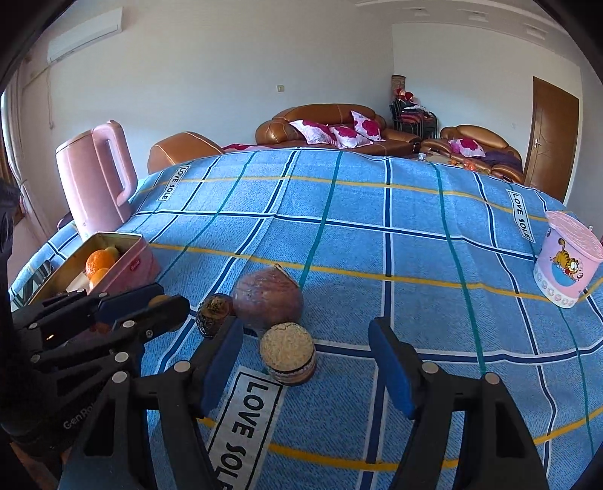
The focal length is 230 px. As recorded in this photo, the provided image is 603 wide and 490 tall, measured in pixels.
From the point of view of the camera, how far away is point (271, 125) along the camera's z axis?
2.118 m

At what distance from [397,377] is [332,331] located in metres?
0.092

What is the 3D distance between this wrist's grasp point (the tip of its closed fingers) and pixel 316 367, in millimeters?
40

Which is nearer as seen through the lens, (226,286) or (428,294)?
(428,294)

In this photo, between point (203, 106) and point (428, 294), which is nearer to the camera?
point (428, 294)

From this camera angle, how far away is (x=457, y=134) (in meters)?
2.519

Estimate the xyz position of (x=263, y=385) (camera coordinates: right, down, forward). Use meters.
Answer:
(-0.027, 0.083, 0.135)

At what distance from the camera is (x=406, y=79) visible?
2946mm

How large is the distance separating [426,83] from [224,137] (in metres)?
3.501

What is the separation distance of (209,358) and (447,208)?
314 millimetres

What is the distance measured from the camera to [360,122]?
98.96 inches

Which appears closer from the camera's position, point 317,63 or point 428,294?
point 428,294

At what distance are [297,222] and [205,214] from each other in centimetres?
14.7

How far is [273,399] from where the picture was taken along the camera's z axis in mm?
127

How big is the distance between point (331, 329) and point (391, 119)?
4375mm

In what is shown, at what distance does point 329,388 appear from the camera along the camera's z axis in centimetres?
13.2

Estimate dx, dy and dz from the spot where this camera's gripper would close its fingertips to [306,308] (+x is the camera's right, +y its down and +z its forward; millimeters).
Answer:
(0, 3, 56)

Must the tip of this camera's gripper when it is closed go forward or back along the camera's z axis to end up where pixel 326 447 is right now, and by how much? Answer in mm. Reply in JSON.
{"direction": "back", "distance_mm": 29}

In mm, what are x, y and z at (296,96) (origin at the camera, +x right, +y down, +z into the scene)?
(-93, -1998, 2329)

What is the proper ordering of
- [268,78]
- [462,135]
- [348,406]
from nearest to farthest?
[348,406]
[268,78]
[462,135]

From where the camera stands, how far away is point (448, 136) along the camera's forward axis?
8.665 feet

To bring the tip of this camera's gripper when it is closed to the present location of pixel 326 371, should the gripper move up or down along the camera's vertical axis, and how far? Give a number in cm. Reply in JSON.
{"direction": "down", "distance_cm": 3.8}

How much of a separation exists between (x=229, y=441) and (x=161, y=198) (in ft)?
1.383

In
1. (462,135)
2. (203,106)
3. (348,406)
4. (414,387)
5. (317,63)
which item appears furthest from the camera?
(462,135)

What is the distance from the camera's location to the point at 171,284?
0.213m

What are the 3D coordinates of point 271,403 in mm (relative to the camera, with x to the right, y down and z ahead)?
(-21, 91, 125)

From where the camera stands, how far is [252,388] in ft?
0.435
